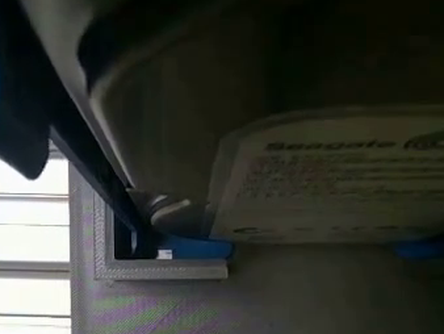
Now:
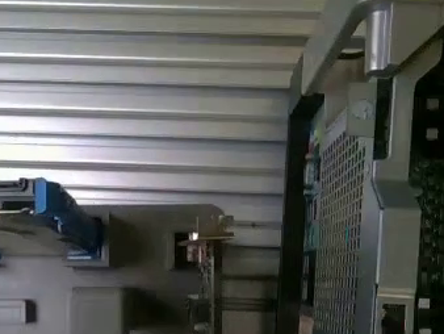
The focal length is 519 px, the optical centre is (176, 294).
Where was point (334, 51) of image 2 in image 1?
out of view
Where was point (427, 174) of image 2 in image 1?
out of view
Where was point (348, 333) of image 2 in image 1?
out of view
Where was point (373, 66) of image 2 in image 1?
out of view
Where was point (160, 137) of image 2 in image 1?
out of view
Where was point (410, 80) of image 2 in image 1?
out of view
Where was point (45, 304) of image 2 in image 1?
out of view
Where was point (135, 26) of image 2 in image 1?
out of view
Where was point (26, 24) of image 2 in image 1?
out of view
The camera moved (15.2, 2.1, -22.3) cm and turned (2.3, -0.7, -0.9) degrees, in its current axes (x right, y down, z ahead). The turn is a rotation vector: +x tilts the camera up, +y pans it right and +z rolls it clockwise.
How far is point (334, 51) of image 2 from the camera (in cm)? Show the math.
Same point in image 1: out of view, so can't triangulate
Estimated depth ≈ 26.8 cm
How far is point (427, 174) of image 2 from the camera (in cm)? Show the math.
Same point in image 1: out of view, so can't triangulate
Estimated depth ≈ 36.6 cm
